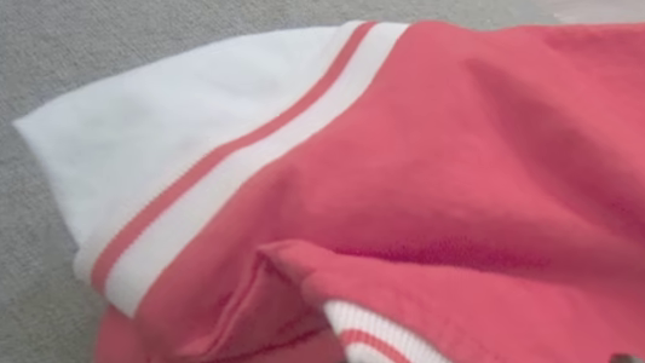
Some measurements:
- What distance separates the spot at pixel (126, 63) from the camera? (Unit: inches)
- 8.9 inches.
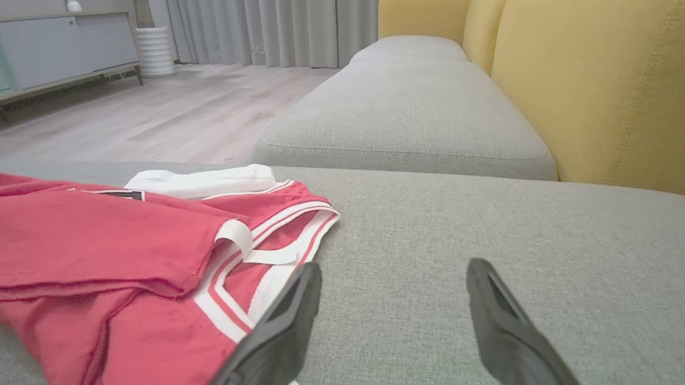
- What distance separates the spot at pixel (28, 253) from the camera? (Unit: inches)
- 9.4 inches.
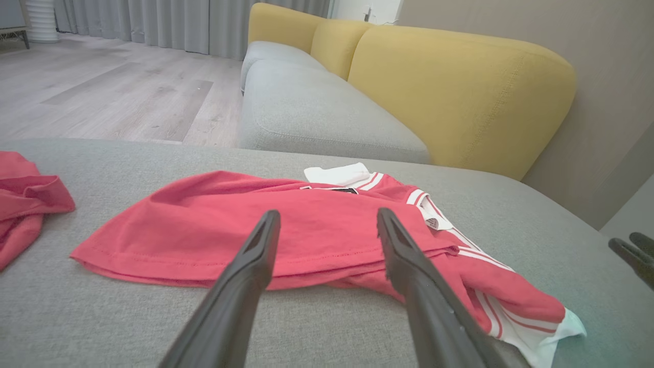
- What distance separates the spot at pixel (197, 206) from the camera? (Unit: inches)
- 9.0 inches.
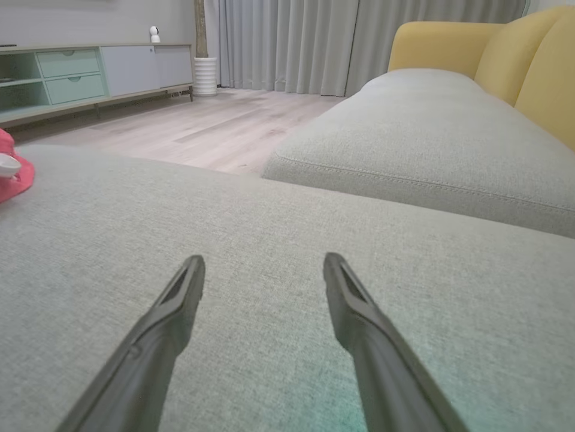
- What distance separates the spot at pixel (53, 270) from the camera? (Unit: inches)
- 6.2 inches.
